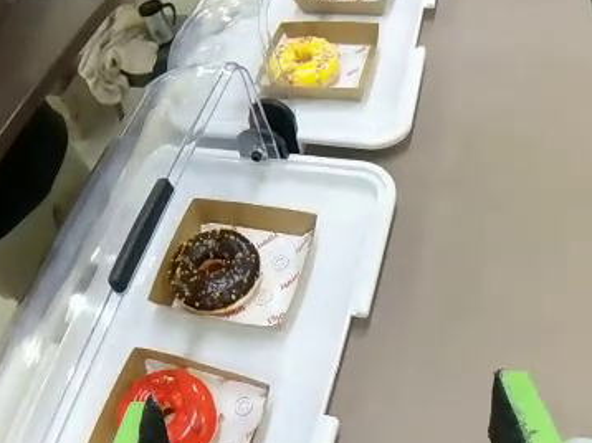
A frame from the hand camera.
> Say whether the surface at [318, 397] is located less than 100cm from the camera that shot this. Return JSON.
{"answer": true}
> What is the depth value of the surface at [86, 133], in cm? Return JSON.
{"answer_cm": 201.4}
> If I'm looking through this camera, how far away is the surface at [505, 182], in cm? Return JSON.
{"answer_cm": 62.6}
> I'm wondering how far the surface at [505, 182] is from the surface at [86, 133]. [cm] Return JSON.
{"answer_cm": 171.3}
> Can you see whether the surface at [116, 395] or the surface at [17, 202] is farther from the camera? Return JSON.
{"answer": "surface at [17, 202]"}
